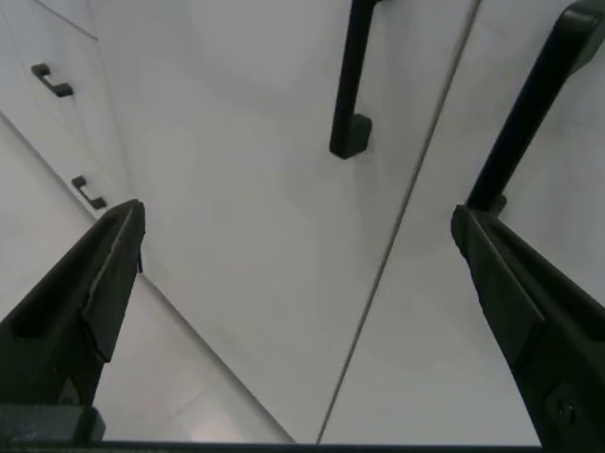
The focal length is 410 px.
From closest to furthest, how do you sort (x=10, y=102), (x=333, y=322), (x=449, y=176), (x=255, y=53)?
1. (x=449, y=176)
2. (x=255, y=53)
3. (x=333, y=322)
4. (x=10, y=102)

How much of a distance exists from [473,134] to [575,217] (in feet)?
0.177

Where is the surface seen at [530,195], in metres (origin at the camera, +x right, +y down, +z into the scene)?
(0.101, -0.014, 0.192)

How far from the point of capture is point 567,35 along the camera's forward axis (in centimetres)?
14.1

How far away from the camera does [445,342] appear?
0.257m

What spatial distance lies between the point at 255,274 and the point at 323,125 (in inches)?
7.65

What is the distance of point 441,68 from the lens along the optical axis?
18.3 cm

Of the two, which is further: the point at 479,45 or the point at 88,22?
the point at 88,22

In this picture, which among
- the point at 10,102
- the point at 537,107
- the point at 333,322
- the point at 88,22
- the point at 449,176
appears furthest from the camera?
the point at 10,102

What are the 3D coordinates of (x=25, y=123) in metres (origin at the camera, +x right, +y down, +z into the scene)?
(-0.687, -0.255, 0.968)

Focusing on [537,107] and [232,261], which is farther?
[232,261]

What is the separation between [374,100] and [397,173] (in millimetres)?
40

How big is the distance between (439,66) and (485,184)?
5.5 centimetres

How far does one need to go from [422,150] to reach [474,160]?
2.5 cm

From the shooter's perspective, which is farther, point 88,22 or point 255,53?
point 88,22

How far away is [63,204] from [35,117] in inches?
11.00

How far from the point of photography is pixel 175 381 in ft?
2.479

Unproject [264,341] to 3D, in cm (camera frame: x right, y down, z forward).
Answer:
(-4.4, 12.8, 45.5)

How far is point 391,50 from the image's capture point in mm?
196

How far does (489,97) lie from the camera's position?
0.179m

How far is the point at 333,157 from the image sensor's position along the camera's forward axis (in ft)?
0.840

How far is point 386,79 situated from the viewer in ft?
0.670

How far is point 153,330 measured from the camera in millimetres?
828
